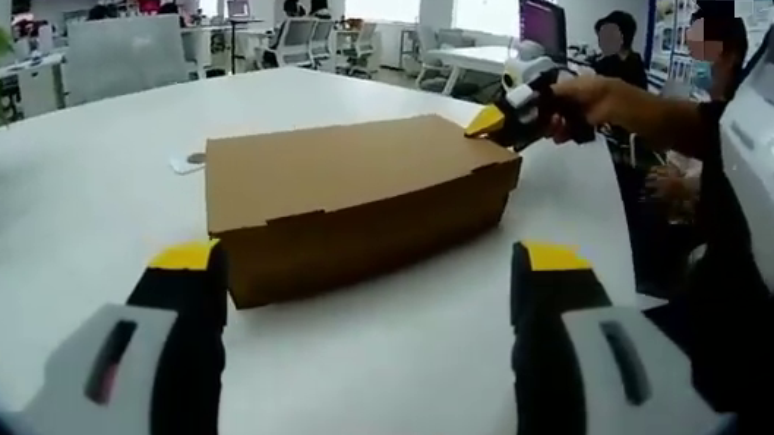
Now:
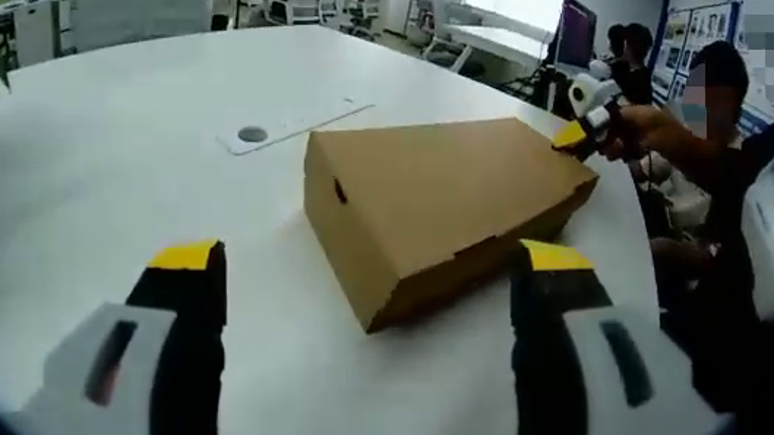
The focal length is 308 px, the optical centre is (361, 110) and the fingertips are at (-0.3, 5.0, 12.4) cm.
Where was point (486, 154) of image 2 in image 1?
[387, 147]
